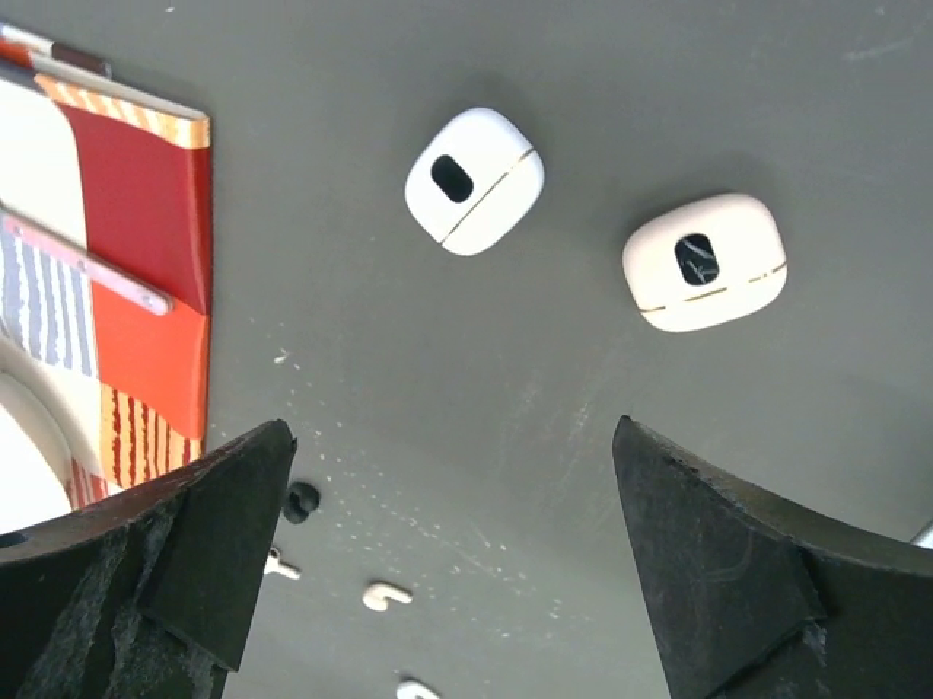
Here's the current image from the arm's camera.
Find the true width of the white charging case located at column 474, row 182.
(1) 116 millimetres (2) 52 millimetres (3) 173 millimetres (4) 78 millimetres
2
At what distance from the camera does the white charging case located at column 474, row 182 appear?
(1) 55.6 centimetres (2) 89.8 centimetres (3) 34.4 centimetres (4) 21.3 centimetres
4
